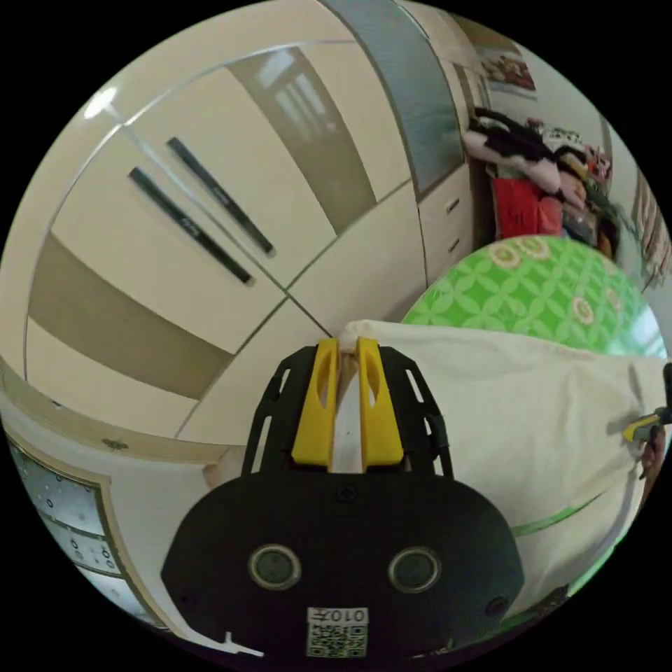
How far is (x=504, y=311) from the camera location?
36.4 centimetres

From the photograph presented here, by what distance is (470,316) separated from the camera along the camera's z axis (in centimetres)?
39.8
